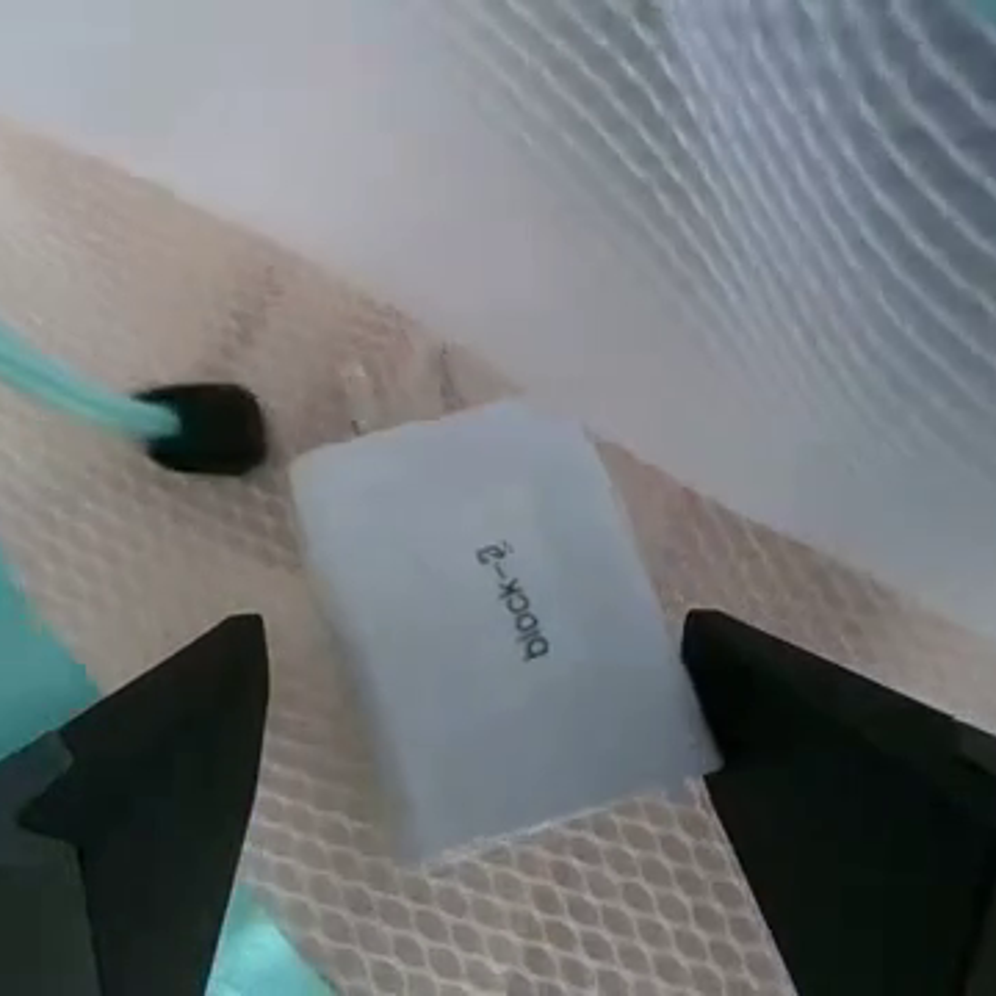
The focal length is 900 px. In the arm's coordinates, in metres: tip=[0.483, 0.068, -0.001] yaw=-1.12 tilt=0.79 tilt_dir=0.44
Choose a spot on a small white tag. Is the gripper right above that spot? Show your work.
Small white tag: pixel (507, 623)
Spot straight below the gripper: (483, 654)
Error right in the image ≈ 0.001 m
Error up in the image ≈ 0.000 m
Image right, in the arm's axes = (cos(yaw), sin(yaw)) = (cos(-1.12), sin(-1.12)) = (0.436, -0.900)
Image up, in the arm's axes = (-sin(yaw), cos(yaw)) = (0.900, 0.436)
Move = error right × image right + error up × image up = 0.001 × (0.436, -0.900) + 0.000 × (0.900, 0.436) = (0.000, -0.001) m
New position = tip + move = (0.483, 0.068) + (0.000, -0.001) = (0.483, 0.067) m
Length of the move = √(0.000² + (-0.001)²) = 0.001 m
Lined up (within 0.02 m)? 0.001 < 0.02, so yes
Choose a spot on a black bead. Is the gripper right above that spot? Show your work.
Black bead: pixel (206, 424)
Spot straight below the gripper: (483, 654)
Error right in the image ≈ -0.037 m
Error up in the image ≈ 0.031 m
Image right, in the arm's axes = (cos(yaw), sin(yaw)) = (cos(-1.12), sin(-1.12)) = (0.436, -0.900)
Image up, in the arm's axes = (-sin(yaw), cos(yaw)) = (0.900, 0.436)
Move = error right × image right + error up × image up = -0.037 × (0.436, -0.900) + 0.031 × (0.900, 0.436) = (0.012, 0.047) m
New position = tip + move = (0.483, 0.068) + (0.012, 0.047) = (0.495, 0.115) m
Length of the move = √(0.012² + 0.047²) = 0.049 m
Lined up (within 0.02 m)? 0.049 ≥ 0.02, so no
